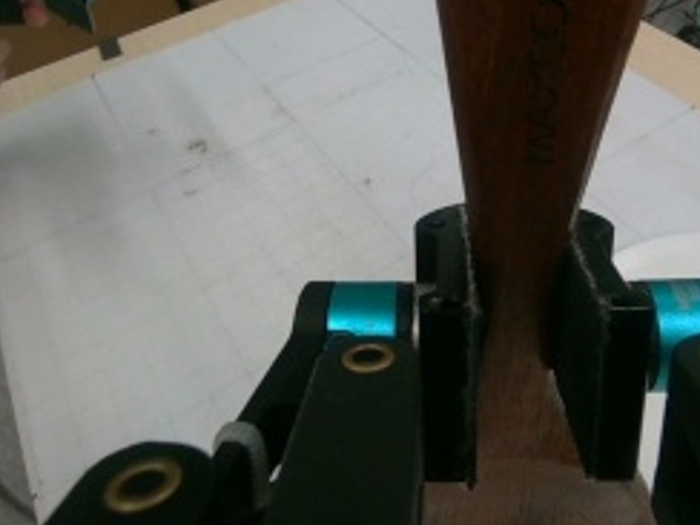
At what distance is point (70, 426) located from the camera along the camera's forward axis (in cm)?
38.3

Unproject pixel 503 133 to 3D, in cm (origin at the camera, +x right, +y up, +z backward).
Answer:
(1.8, 1.5, -7.1)

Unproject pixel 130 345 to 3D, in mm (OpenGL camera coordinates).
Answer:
(-133, -51, -412)

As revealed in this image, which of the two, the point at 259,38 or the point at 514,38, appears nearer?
the point at 514,38

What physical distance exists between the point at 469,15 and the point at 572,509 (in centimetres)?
8.0

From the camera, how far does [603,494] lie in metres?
0.101

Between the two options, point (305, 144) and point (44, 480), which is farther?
point (305, 144)

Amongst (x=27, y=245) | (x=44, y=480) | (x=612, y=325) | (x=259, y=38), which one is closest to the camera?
(x=612, y=325)

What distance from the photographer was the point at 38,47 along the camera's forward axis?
1.866m

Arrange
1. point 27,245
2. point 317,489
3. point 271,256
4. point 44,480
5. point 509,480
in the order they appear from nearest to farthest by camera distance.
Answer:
point 317,489 < point 509,480 < point 44,480 < point 271,256 < point 27,245

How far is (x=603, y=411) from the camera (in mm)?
77

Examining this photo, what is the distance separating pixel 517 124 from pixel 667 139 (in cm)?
42.9

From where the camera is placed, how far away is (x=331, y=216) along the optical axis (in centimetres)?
45.1

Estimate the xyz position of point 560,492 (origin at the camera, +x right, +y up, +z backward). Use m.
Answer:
(0.036, -0.039, -0.103)

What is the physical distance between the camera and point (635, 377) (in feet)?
0.245

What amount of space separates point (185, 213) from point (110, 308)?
0.288 ft

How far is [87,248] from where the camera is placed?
1.565 ft

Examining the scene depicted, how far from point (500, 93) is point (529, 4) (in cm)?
1.1

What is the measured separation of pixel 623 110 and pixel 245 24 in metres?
0.394

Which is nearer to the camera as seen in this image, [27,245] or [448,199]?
[448,199]

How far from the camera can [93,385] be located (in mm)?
397

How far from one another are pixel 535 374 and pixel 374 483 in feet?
0.180

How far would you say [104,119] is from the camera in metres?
0.583
